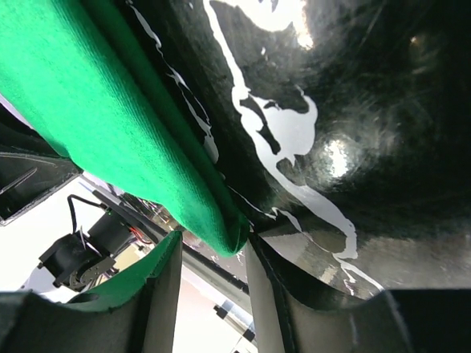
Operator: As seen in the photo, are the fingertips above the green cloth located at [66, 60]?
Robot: No.
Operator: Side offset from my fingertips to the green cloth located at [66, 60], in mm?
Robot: Approximately 44 mm left.
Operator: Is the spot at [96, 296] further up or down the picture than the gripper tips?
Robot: The spot at [96, 296] is further down in the picture.
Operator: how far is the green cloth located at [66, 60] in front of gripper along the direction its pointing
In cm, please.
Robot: Approximately 1.2 cm.
